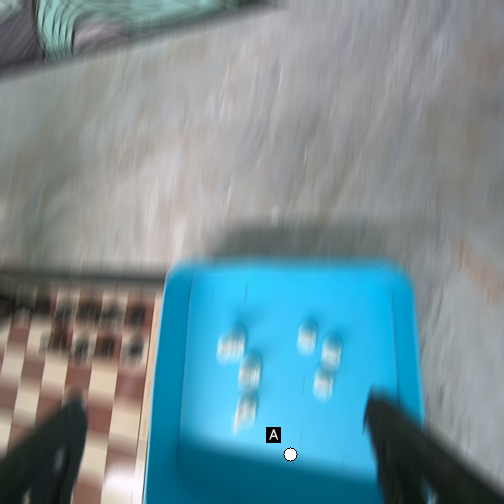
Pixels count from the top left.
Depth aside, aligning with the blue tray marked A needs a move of 5.6 cm right and 15.9 cm down.
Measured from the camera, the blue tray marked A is 23.4 cm away.
